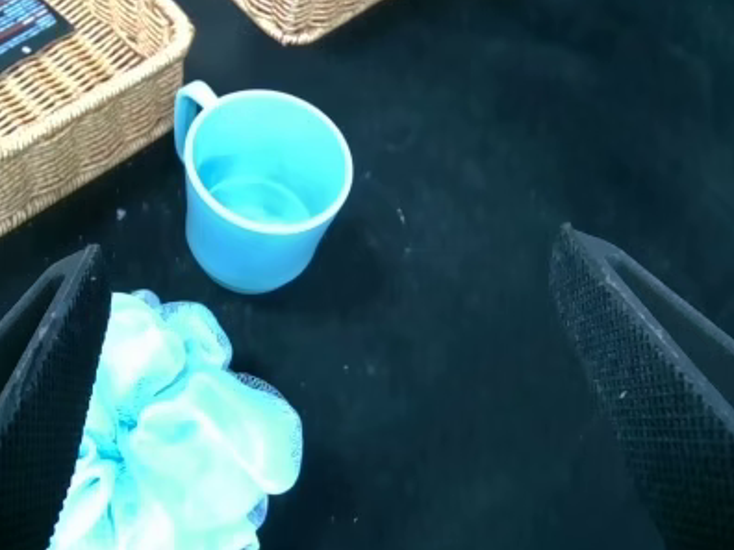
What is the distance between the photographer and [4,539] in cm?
6.8

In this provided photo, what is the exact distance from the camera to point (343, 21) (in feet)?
1.49

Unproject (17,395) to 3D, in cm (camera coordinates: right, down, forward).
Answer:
(-4.6, 1.6, 7.3)

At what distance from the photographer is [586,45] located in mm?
518

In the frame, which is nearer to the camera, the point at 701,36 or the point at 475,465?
the point at 475,465

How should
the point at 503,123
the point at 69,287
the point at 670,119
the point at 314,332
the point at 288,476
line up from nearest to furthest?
1. the point at 69,287
2. the point at 288,476
3. the point at 314,332
4. the point at 503,123
5. the point at 670,119

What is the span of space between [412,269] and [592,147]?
18.8 centimetres

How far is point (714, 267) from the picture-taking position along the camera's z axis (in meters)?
0.45

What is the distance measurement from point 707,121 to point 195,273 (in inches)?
16.78

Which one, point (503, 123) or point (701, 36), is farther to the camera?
point (701, 36)

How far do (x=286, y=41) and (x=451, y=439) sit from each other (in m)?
0.29

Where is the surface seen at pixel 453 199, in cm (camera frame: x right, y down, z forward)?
(5.6, -5.1, 41.5)

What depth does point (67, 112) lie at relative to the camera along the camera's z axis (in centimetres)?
28.3

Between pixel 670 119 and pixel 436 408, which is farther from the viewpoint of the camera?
pixel 670 119

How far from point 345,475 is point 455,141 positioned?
24.4cm

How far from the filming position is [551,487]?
347 millimetres

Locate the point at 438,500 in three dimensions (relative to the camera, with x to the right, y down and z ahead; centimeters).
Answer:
(3.7, 12.0, 32.4)

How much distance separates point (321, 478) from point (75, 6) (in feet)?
1.12

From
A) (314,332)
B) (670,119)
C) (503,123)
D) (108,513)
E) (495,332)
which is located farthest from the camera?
(670,119)

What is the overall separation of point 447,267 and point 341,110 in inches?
5.23

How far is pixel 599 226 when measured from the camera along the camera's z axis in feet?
1.44

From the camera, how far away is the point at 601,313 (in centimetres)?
10.8

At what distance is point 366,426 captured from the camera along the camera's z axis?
330 mm
